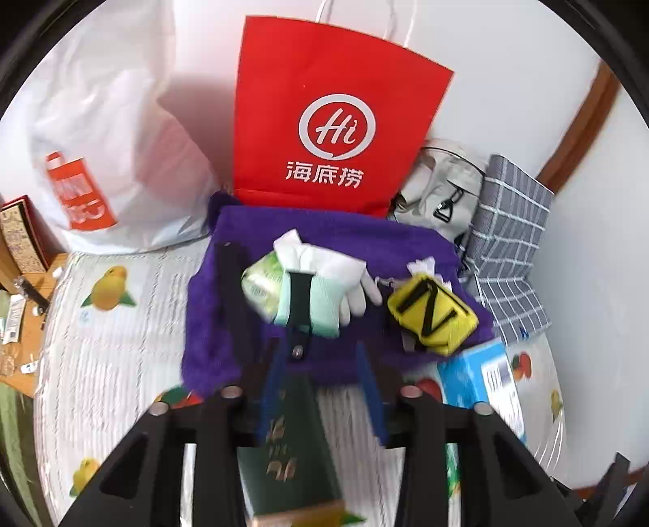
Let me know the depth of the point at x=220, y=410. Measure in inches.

about 2.6 in

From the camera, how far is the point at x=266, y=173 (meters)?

about 0.280 m

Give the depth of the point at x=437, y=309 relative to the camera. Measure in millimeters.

about 267 mm

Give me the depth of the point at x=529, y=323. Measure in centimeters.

about 34.0 cm

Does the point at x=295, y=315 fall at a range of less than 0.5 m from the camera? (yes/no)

yes

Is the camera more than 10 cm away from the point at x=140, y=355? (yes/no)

yes

